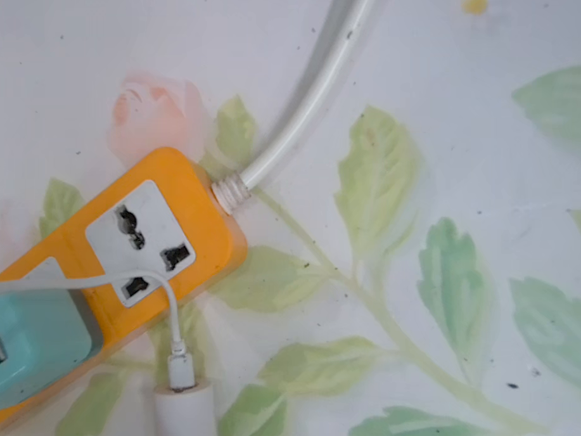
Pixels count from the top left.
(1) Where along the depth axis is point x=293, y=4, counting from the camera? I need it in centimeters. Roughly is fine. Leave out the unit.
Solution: 19
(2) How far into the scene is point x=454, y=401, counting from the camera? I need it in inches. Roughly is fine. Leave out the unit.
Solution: 7
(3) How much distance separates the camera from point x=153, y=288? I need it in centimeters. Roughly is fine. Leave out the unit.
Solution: 15
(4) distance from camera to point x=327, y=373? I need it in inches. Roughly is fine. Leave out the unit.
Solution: 7
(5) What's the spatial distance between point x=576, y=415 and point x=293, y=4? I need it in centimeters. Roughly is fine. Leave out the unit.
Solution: 18
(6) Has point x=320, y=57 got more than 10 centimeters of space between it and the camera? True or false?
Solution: True
